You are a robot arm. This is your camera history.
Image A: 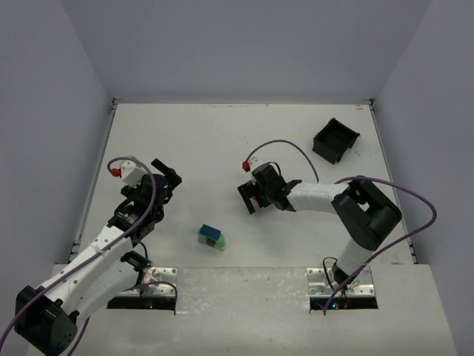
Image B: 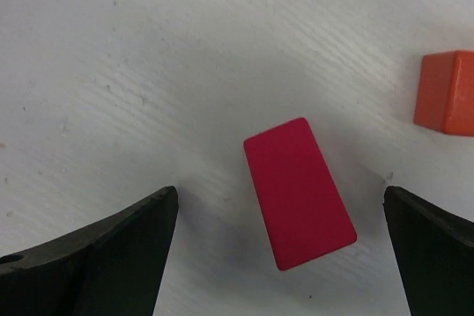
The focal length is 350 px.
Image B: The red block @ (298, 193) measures 2.8 cm across.
